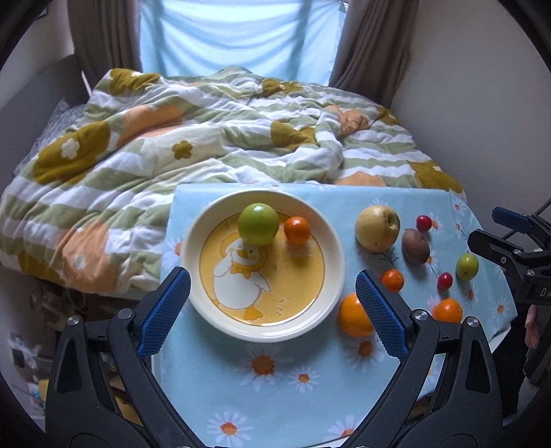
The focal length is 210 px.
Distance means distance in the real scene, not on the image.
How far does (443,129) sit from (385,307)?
1.213 metres

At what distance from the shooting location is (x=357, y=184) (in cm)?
60.0

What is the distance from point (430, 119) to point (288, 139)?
899 mm

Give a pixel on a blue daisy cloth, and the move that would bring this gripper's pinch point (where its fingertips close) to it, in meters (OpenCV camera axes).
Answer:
(276, 379), offset (0.002, 0.159, 0.057)

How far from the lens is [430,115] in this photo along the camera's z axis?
2.852 ft

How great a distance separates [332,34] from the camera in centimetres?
101.9

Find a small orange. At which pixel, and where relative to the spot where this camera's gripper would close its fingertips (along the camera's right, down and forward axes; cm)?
(297, 230), offset (2.9, -1.0, 13.5)

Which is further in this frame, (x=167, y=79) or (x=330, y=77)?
(x=330, y=77)

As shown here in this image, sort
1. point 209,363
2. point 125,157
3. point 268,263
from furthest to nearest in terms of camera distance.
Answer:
1. point 125,157
2. point 268,263
3. point 209,363

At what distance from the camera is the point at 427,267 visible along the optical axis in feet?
0.971

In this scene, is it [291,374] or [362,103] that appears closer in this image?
[291,374]

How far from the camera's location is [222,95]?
0.770 metres

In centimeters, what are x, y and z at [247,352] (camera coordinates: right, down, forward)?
(-3.1, 16.4, 20.4)

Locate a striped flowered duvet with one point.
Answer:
(172, 145)

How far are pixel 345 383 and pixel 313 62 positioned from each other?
1611mm

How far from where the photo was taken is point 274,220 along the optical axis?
10.15 inches

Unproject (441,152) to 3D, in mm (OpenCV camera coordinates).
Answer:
(894, -310, 843)

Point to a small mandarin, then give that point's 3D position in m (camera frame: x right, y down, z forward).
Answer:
(392,280), at (0.162, 0.096, 0.249)

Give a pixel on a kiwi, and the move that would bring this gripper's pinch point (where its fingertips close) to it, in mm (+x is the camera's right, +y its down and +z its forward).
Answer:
(416,245), offset (227, 22, 151)

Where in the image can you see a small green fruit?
(467, 266)

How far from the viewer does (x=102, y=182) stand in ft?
1.588

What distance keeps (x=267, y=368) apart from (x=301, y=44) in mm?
1567

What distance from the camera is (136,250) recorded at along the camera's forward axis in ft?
1.376
